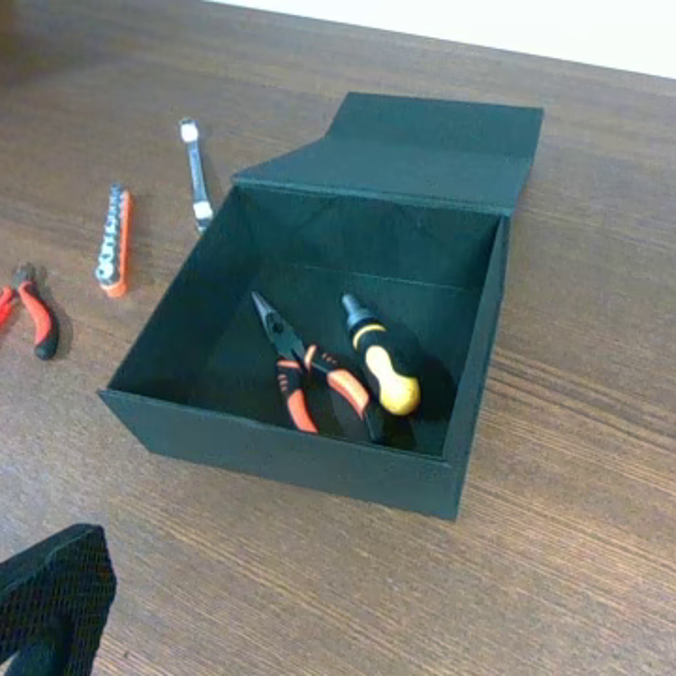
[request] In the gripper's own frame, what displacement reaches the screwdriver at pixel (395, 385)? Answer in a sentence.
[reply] The fingertips will meet the screwdriver at pixel (395, 385) after a gripper-frame move of 0.7 cm left, 11.8 cm down and 26.6 cm forward.
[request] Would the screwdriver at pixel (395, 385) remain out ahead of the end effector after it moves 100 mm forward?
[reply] yes
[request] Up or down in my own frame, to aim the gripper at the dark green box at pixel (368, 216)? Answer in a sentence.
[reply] To aim directly at the dark green box at pixel (368, 216), the end effector must shift, in its own frame, down.
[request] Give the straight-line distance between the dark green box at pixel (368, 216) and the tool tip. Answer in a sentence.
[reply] Measured at the fingertips, my distance to the dark green box at pixel (368, 216) is 35.6 cm.
